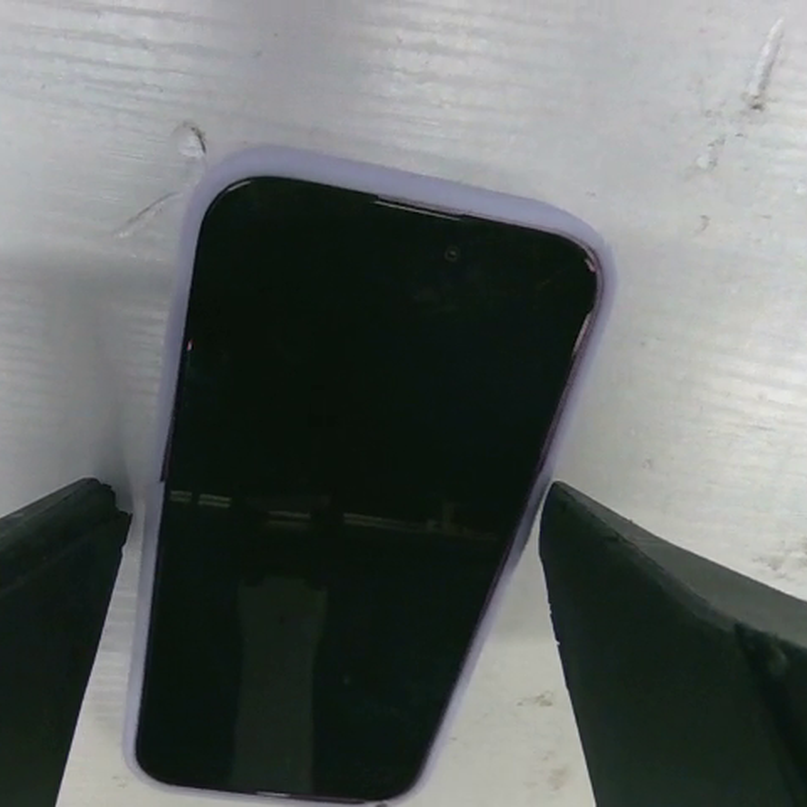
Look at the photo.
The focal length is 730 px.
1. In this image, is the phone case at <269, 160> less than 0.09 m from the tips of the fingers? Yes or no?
Yes.
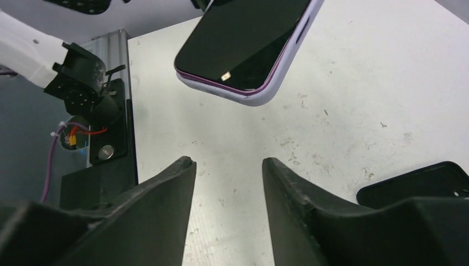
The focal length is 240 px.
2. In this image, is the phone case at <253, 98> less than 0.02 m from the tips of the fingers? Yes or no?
No.
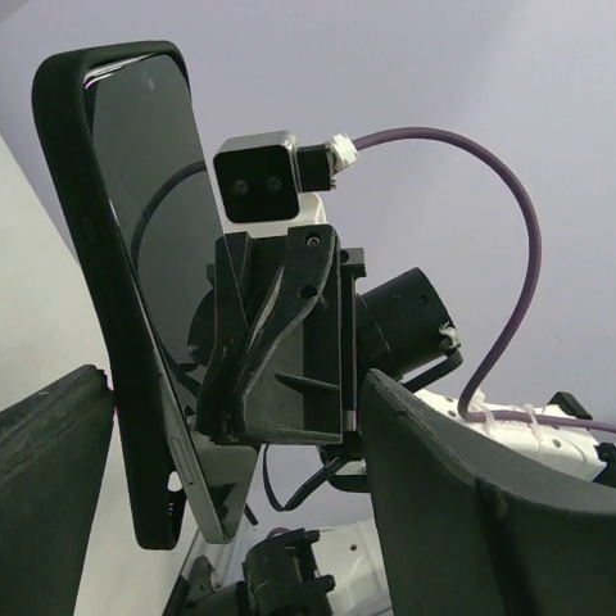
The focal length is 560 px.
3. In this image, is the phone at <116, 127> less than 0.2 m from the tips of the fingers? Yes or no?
Yes.
